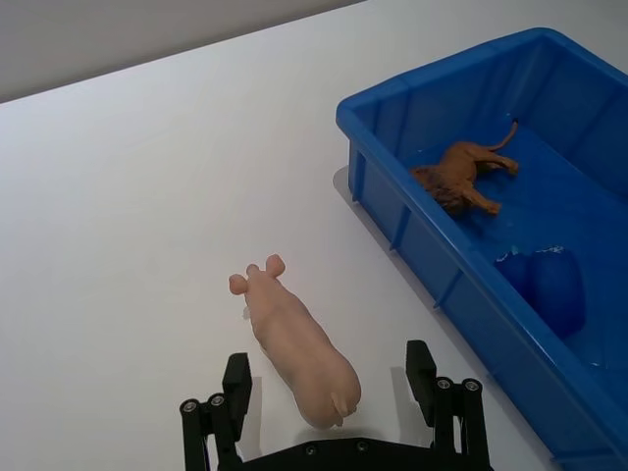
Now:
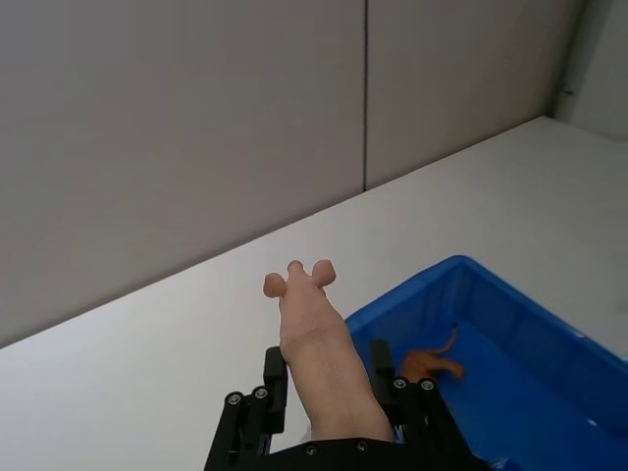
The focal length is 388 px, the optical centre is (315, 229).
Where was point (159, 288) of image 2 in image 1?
[160, 67]
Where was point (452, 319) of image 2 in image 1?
[510, 122]
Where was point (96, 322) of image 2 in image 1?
[87, 95]
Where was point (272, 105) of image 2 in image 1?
out of view
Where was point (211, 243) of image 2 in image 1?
[223, 24]
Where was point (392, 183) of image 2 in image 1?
out of view
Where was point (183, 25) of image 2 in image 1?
out of view
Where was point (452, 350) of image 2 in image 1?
[506, 152]
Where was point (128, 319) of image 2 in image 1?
[123, 94]
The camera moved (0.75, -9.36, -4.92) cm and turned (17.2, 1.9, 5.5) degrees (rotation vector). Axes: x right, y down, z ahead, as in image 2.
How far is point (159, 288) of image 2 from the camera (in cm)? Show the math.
Match in image 1: (160, 67)
Lens distortion: small
Corrected for the turn = (160, 67) rotated by (-17.2, -1.9, -5.5) degrees = (147, 205)
Shift in y = 205 - 288 = -83 px
Pixels from centre = 205 - 229 = -24 px
Depth = (focal length × move down - pixels from centre × move ahead) / shift = (388 × (-9.36) - (-24) × (-4.92)) / (-83) = (-3631.68 - 118.08) / (-83) = -3749.76 / (-83) = 45.2 cm
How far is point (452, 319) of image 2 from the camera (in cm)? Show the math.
Match in image 1: (510, 122)
Lens distortion: small
Corrected for the turn = (510, 122) rotated by (-17.2, -1.9, -5.5) degrees = (481, 225)
Shift in y = 225 - 319 = -94 px
Pixels from centre = 225 - 229 = -4 px
Depth = (focal length × move down - pixels from centre × move ahead) / shift = (388 × (-9.36) - (-4) × (-4.92)) / (-94) = (-3631.68 - 19.68) / (-94) = -3651.36 / (-94) = 38.8 cm
